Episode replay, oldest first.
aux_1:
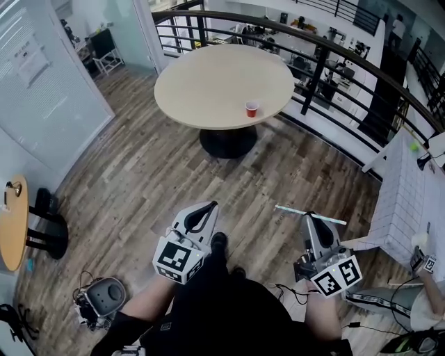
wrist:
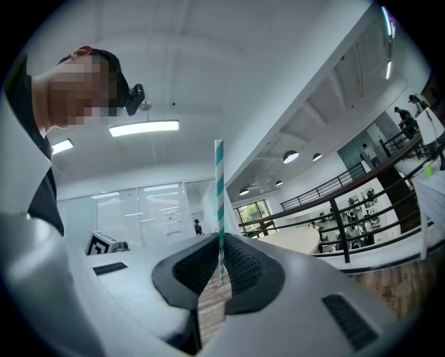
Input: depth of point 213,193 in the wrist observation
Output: 2.74 meters
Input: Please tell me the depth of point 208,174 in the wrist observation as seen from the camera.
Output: 2.63 meters
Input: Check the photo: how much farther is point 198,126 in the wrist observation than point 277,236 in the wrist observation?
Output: 1.21 meters
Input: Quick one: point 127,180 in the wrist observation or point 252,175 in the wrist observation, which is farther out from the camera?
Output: point 252,175 in the wrist observation
